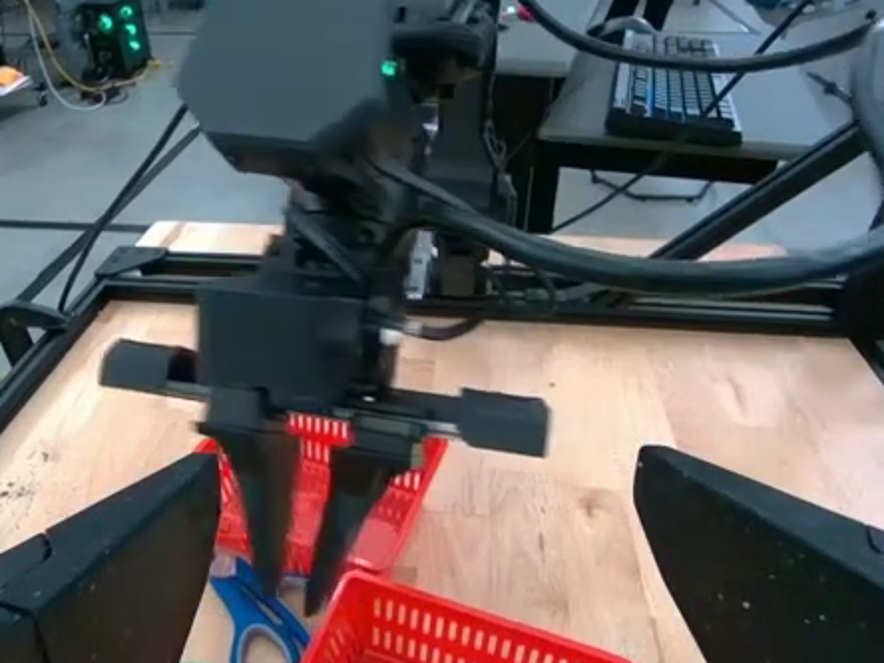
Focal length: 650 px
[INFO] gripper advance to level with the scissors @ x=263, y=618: 21.1 cm
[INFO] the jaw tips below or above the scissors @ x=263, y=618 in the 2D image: above
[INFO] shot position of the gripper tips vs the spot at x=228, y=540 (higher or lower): higher
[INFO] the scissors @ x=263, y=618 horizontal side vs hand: left
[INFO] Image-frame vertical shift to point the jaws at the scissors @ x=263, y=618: down
